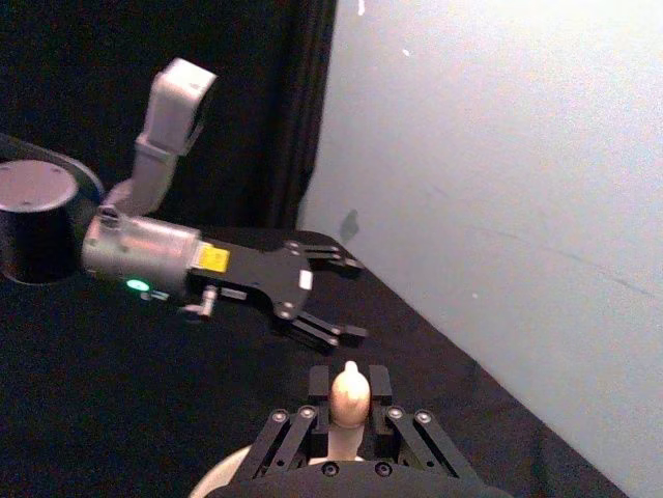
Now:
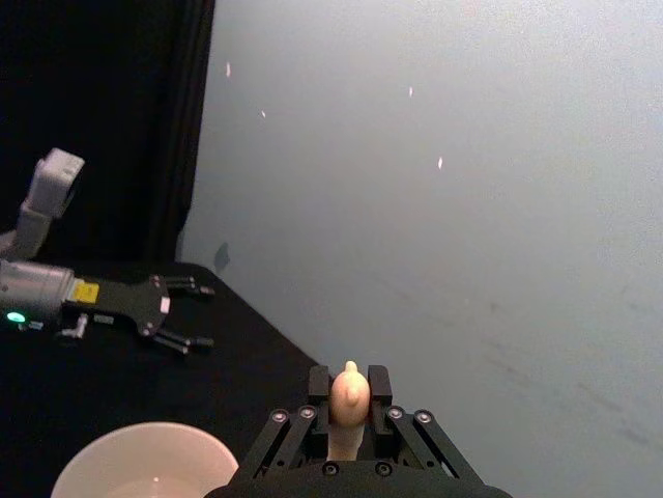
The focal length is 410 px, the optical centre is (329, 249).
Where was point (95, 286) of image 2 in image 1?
[224, 252]
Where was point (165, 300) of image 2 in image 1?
[305, 273]
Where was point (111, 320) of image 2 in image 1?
[242, 295]
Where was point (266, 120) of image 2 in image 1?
[410, 61]
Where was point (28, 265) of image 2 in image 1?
[149, 222]
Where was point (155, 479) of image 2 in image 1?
out of view
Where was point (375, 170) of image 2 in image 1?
[580, 105]
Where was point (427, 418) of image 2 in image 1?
on the gripper
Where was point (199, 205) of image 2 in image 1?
[324, 169]
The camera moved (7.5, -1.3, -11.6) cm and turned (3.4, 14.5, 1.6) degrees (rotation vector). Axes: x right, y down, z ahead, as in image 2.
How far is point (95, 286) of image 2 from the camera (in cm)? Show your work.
Same point in image 1: (224, 252)
Lens distortion: small
Without the rotation = (224, 252) rotated by (-3.4, -14.5, -1.6) degrees = (103, 283)
Parallax in x = 103 - 95 = 8 px, too small to triangulate
Depth by eye ≈ 41.9 cm
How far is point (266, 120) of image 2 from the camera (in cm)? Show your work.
Same point in image 1: (410, 61)
Lens distortion: small
Without the rotation = (410, 61) rotated by (-3.4, -14.5, -1.6) degrees = (300, 92)
Parallax in x = 300 - 266 = 34 px
Pixels from centre = 300 - 329 = -29 px
Depth = (focal length * move right - pixels from centre * move ahead) / parallax = (410 * 7.5 - (-29) * (-11.6)) / 34 = (3075 - 336.4) / 34 = 2738.6 / 34 = 80.5 cm
